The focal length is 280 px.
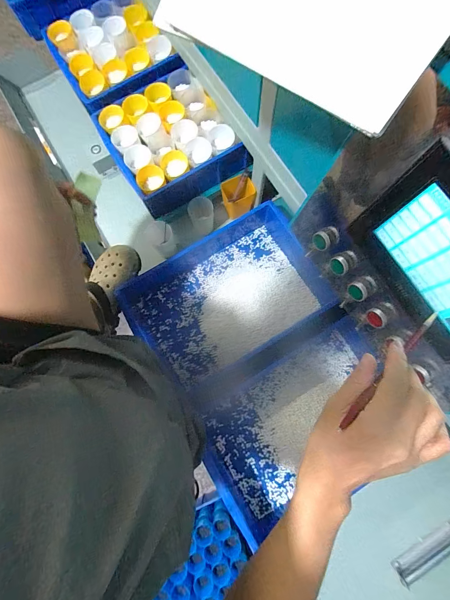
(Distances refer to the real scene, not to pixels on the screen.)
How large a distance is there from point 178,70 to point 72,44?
287 millimetres

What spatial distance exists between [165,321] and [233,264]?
214mm

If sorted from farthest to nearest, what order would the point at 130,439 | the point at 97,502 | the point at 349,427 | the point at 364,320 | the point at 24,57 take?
the point at 24,57
the point at 364,320
the point at 130,439
the point at 349,427
the point at 97,502

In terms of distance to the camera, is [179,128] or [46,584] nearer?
[46,584]

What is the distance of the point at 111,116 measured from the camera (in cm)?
67.3

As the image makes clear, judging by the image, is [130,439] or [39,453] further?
[130,439]

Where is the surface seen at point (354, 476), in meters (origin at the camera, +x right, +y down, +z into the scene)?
(0.111, 0.151, 0.242)

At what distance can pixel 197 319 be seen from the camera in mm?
675

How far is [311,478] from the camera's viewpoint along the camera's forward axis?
0.846 feet

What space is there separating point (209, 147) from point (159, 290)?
35.8 centimetres

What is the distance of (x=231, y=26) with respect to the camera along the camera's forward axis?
36.4 cm

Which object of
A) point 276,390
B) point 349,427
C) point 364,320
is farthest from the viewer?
point 276,390

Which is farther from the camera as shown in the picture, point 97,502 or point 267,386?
point 267,386

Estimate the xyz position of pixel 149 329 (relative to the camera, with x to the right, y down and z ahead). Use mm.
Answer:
(-178, 69, 669)

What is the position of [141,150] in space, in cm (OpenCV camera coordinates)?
(-19.3, -34.6, 65.5)

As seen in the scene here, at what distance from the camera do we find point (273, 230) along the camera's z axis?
0.706 m

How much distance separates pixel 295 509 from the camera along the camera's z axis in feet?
0.842

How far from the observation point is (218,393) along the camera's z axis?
0.635 m

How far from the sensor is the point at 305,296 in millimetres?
676

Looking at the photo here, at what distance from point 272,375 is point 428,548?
49.0 cm

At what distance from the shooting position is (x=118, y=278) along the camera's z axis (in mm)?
612

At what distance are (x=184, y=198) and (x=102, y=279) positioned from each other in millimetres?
277

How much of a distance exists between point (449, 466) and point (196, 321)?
0.666 meters
